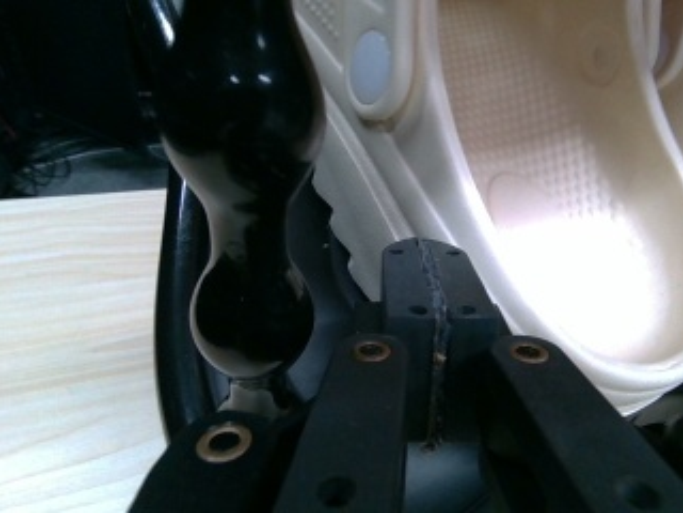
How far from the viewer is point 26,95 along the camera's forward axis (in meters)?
1.592

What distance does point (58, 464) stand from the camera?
0.733 feet

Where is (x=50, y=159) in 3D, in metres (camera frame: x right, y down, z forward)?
(-0.951, -0.319, 1.590)

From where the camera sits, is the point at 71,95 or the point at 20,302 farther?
the point at 71,95

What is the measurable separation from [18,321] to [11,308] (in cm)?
1.4

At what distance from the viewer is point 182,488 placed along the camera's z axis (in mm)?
52

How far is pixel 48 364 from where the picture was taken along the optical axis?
267mm

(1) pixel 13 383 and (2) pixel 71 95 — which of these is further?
(2) pixel 71 95

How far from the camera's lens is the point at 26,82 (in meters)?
1.571

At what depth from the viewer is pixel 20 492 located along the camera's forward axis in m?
0.213

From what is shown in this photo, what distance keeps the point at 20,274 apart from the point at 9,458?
0.140 m

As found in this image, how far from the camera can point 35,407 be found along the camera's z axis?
246 millimetres

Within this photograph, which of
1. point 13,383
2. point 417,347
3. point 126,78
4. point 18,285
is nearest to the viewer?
point 417,347

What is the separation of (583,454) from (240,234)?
45 millimetres

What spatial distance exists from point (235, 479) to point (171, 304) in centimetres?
7.5

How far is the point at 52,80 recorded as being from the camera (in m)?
1.526

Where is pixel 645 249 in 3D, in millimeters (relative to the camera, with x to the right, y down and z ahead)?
(128, -3, 183)
